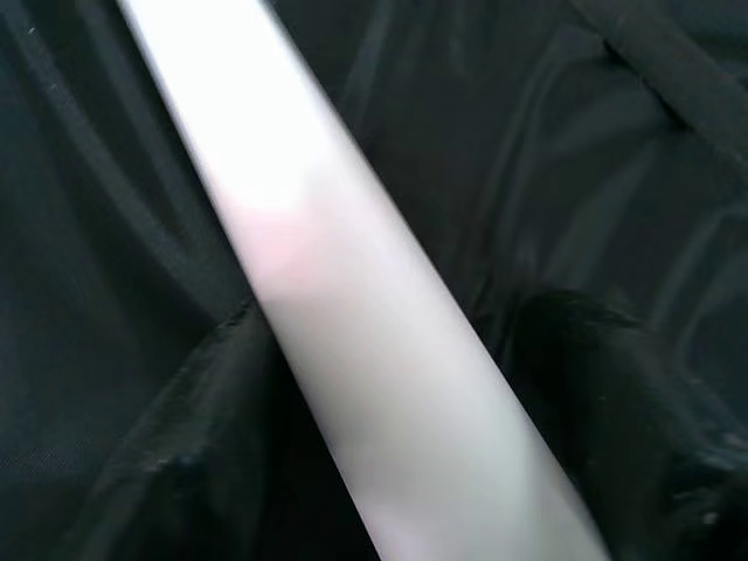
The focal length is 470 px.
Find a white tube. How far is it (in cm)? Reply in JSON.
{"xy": [452, 478], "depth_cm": 6.8}
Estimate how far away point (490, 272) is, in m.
0.103
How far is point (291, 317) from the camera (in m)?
0.079
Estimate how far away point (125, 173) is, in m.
0.097
